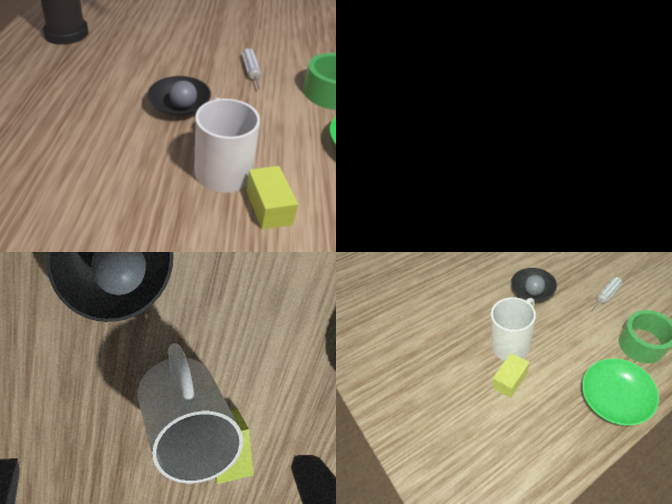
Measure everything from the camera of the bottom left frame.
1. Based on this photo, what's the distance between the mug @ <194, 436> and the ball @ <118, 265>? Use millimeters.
About 192 millimeters
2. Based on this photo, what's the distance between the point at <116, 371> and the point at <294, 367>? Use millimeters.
About 176 millimeters
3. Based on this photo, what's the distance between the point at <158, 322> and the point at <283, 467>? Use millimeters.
About 239 millimeters
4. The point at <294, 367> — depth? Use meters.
About 0.505 meters
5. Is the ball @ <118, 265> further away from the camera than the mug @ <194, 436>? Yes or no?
No
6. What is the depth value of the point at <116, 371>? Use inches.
About 18.5 inches
